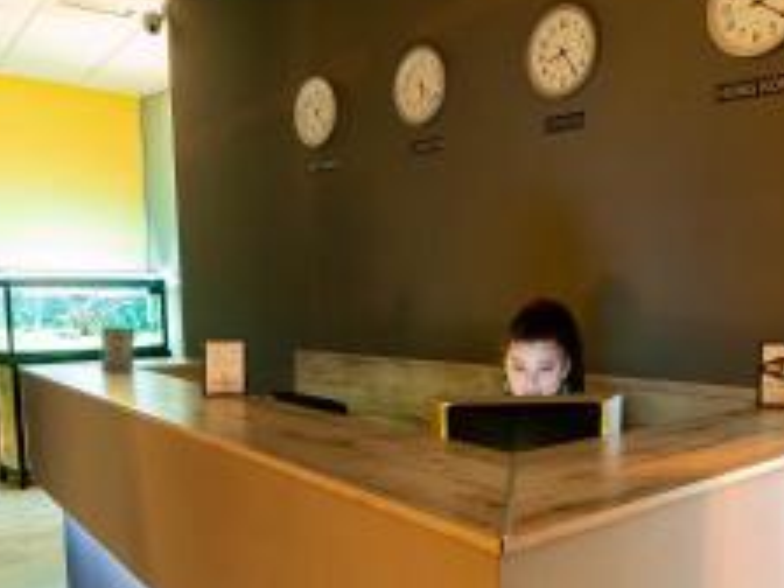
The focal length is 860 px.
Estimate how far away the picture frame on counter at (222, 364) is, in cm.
239.8
